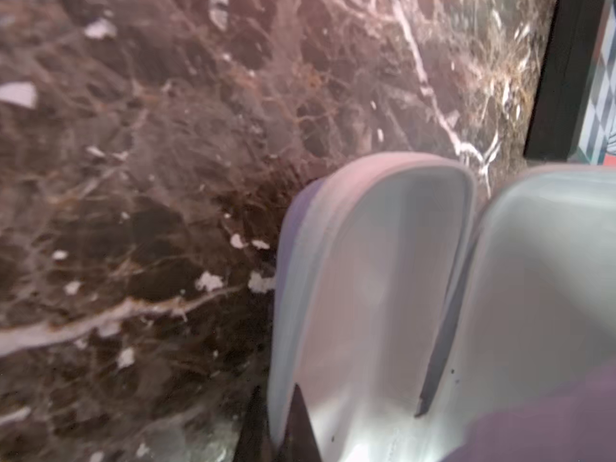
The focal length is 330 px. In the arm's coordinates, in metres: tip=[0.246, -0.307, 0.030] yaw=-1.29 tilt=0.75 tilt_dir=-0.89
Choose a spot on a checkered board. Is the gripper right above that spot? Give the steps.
Checkered board: at (609, 63)
Spot straight below the gripper: (240, 373)
Error right in the image ≈ 0.342 m
Error up in the image ≈ 0.127 m
Image right, in the arm's axes = (cos(yaw), sin(yaw)) = (cos(-1.29), sin(-1.29)) = (0.277, -0.961)
Image up, in the arm's axes = (-sin(yaw), cos(yaw)) = (0.961, 0.277)
Move = error right × image right + error up × image up = 0.342 × (0.277, -0.961) + 0.127 × (0.961, 0.277) = (0.217, -0.293) m
New position = tip + move = (0.246, -0.307) + (0.217, -0.293) = (0.463, -0.600) m
Length of the move = √(0.217² + (-0.293)²) = 0.365 m
Lined up (within 0.02 m)? 0.365 ≥ 0.02, so no
